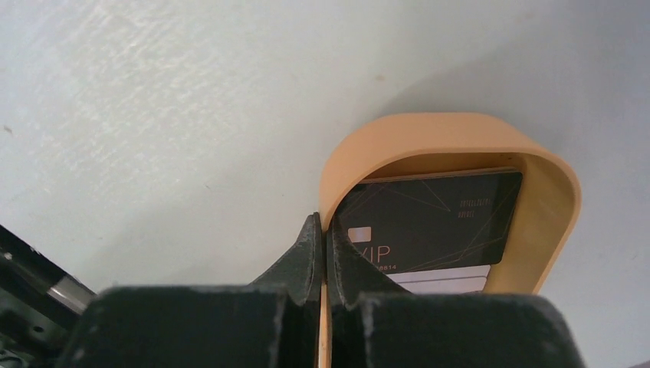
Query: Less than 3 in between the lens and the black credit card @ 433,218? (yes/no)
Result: no
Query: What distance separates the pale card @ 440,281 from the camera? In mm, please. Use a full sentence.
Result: Measured from the camera, the pale card @ 440,281 is 179 mm away.
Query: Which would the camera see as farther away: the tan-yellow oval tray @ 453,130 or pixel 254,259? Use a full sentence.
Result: In terms of distance to the camera, between the tan-yellow oval tray @ 453,130 and pixel 254,259 the larger belongs to pixel 254,259.
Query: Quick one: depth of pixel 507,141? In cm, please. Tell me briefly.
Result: Pixel 507,141 lies at roughly 11.9 cm from the camera.
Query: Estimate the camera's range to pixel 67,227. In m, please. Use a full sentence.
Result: The estimated depth of pixel 67,227 from the camera is 0.190 m.
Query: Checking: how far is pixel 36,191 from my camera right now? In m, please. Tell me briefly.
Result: The depth of pixel 36,191 is 0.178 m.
